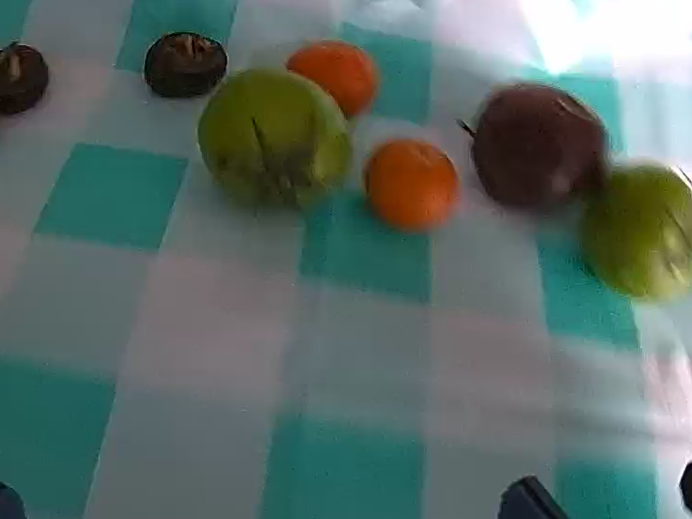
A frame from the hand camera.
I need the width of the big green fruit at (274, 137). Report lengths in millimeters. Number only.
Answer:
60
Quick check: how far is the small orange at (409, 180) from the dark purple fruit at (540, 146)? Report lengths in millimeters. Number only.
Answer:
64
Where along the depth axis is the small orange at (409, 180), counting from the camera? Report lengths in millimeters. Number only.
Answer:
228
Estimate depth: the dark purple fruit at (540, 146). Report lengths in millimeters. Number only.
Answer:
225
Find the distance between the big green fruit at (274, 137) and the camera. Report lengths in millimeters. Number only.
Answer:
208
